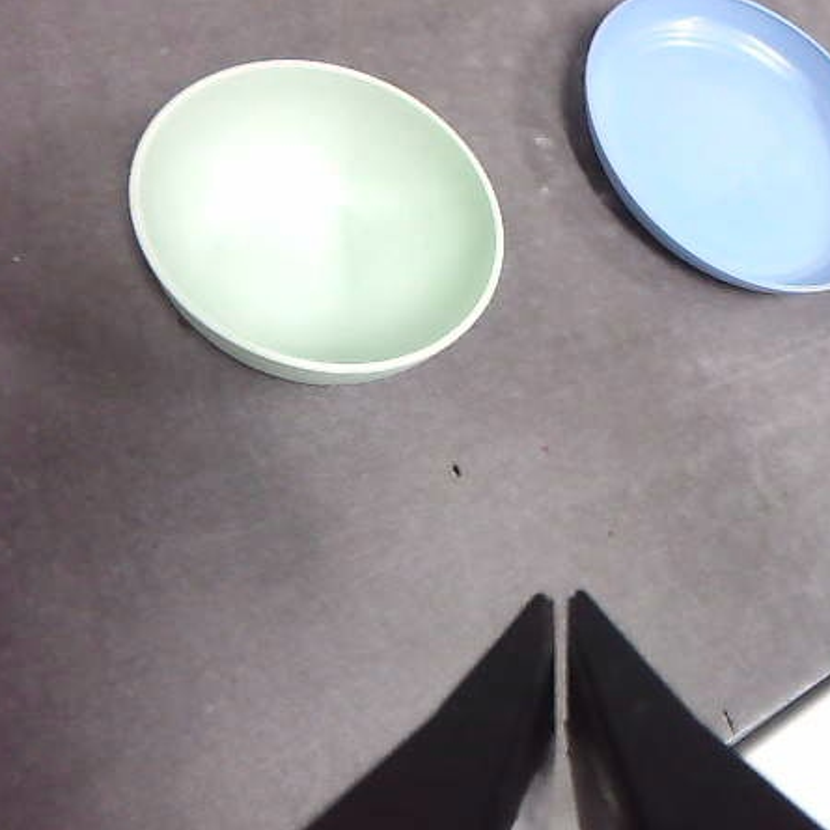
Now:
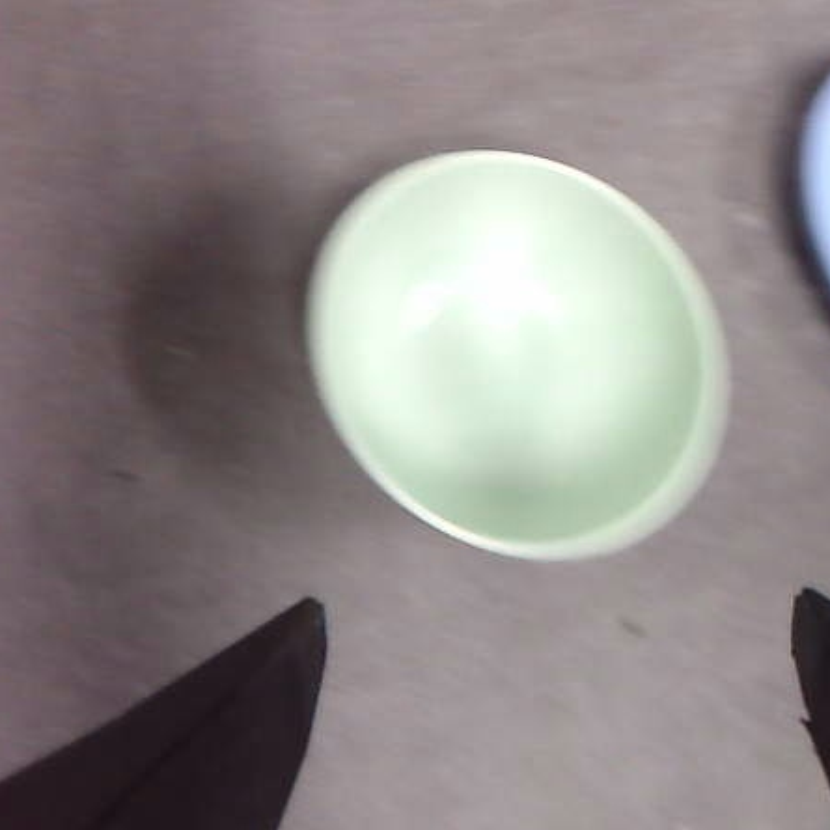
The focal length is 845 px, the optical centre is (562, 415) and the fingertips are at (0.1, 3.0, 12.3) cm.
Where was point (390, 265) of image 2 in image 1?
[202, 159]
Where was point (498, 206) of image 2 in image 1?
[298, 109]
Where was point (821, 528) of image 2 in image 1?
[624, 384]
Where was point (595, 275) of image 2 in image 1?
[396, 169]
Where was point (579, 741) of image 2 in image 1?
[413, 563]
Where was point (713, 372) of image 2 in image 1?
[503, 236]
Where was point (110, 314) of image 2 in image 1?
out of view
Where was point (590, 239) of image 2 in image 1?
[386, 136]
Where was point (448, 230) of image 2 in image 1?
[254, 132]
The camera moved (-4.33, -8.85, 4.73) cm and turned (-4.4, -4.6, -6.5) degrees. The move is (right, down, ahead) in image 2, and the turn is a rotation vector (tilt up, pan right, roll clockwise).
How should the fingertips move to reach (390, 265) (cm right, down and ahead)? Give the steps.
Match in image 1: (202, 159)
Lens distortion: small
Corrected for the turn = (202, 159) rotated by (4.4, 4.6, 6.5) degrees = (305, 59)
Disparity in y = 59 − 265 = -206 px
Pixels from centre = 59 − 415 = -356 px
Depth = (focal length × move down − pixels from centre × move ahead) / disparity = (845 × (-8.85) − (-356) × 4.73) / (-206) = (-7478.25 − (-1683.88)) / (-206) = -5794.37 / (-206) = 28.1 cm
Right of the camera = (x − centre x) × depth / focal length = (390 − 562) × 28.1 / 845 = -5.7 cm
Down from the camera = (y − centre y) × depth / focal length = (265 − 415) × 28.1 / 845 = -5.0 cm
From the fingertips = (right, down, depth) − fingertips = (-5.7, -5.0, 28.1) − (0.1, 3.0, 12.3) = (-5.8, -8.0, 15.8) cm
Between the fingers? no
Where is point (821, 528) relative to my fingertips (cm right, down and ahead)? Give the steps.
Match in image 1: (624, 384)
Lens distortion: small
Corrected for the turn = (624, 384) rotated by (4.4, 4.6, 6.5) degrees = (700, 329)
Disparity in y = 329 − 528 = -199 px
Pixels from centre = 329 − 415 = -86 px
Depth = (focal length × move down − pixels from centre × move ahead) / disparity = (845 × (-8.85) − (-86) × 4.73) / (-199) = (-7478.25 − (-406.78)) / (-199) = -7071.47 / (-199) = 35.5 cm
Right of the camera = (x − centre x) × depth / focal length = (821 − 562) × 35.5 / 845 = 10.9 cm
Down from the camera = (y − centre y) × depth / focal length = (528 − 415) × 35.5 / 845 = 4.7 cm
From the fingertips = (right, down, depth) − fingertips = (10.9, 4.7, 35.5) − (0.1, 3.0, 12.3) = (10.8, 1.7, 23.2) cm
Between the fingers? no
